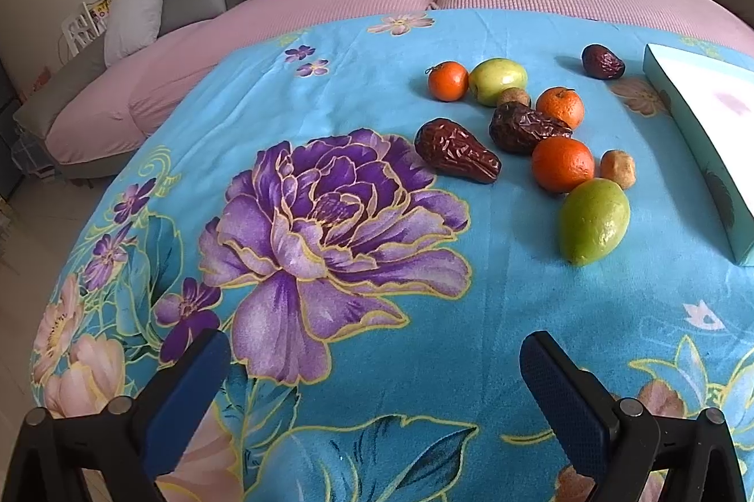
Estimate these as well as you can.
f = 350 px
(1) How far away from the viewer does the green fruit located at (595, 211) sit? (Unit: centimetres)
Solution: approx. 14.5 cm
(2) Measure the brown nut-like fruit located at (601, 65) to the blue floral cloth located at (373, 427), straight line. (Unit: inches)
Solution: approx. 13.0 in
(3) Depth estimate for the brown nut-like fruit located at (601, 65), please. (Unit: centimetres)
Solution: approx. 24.1 cm
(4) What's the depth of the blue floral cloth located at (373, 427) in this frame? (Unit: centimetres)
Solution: approx. 13.1 cm
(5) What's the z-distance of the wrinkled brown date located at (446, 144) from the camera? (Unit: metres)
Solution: approx. 0.197 m
